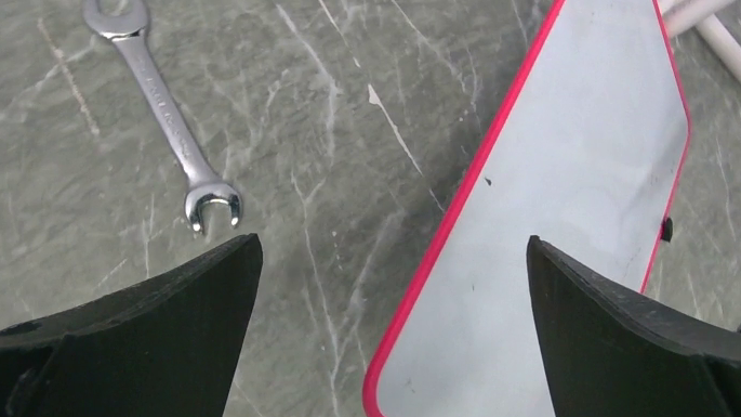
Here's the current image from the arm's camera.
Horizontal alignment with the white pipe at column 698, row 12 requires moving which way, left or right? Format: JSON
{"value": "right"}
Looking down the gripper's axis, how far ahead of the tips is the white pipe at column 698, row 12 in centimeters? Format: JSON
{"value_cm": 32}
